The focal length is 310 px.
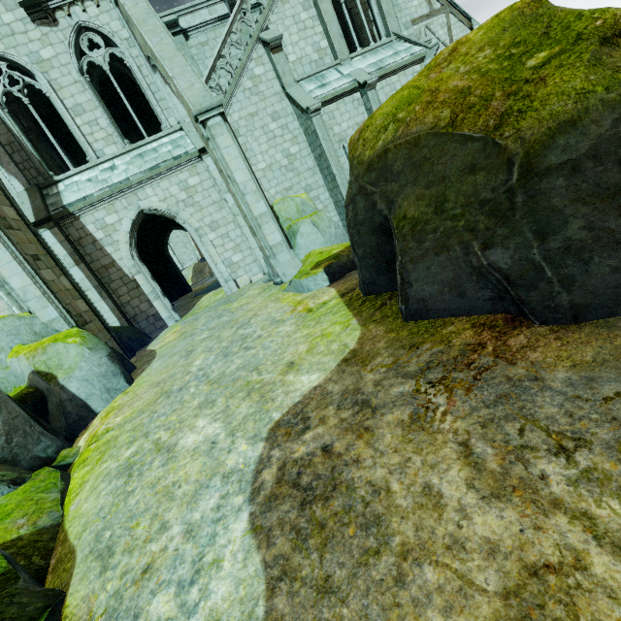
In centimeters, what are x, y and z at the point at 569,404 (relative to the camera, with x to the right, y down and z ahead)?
(195, 71, 234)

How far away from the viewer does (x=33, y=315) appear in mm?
8875

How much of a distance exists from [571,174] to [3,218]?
12755mm

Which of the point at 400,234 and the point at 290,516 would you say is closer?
the point at 290,516

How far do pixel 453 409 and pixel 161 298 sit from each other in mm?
13583

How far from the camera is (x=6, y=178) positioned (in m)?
11.7

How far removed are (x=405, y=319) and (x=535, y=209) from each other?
6.76 feet

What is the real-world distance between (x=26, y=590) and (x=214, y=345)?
5.29 m

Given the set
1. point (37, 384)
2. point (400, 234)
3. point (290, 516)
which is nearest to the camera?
point (290, 516)

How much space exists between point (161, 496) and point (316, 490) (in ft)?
6.75

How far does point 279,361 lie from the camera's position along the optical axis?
5348 millimetres

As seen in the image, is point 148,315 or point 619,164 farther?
point 148,315

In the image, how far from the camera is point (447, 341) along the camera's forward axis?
3707 millimetres

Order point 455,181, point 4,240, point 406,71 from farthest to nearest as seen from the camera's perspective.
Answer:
point 406,71
point 4,240
point 455,181

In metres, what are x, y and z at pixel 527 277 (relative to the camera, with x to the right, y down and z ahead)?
(2.25, -0.34, 3.23)

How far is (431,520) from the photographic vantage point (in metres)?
2.06

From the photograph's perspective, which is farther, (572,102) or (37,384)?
(37,384)

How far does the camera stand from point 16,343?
8.48 meters

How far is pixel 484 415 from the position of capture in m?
2.58

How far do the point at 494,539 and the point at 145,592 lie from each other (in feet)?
9.01

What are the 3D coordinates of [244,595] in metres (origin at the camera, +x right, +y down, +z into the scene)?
(-0.47, 2.00, 2.18)

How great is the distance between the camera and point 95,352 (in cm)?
768

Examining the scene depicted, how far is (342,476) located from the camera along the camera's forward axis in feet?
8.80
